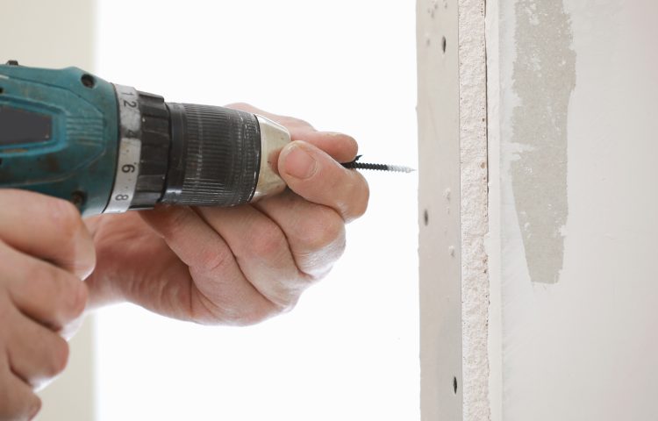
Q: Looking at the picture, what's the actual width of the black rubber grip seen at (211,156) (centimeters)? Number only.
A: 4.0
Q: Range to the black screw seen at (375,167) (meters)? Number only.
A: 0.367
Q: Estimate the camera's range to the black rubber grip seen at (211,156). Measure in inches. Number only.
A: 13.2
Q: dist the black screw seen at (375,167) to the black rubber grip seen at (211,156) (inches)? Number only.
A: 3.0
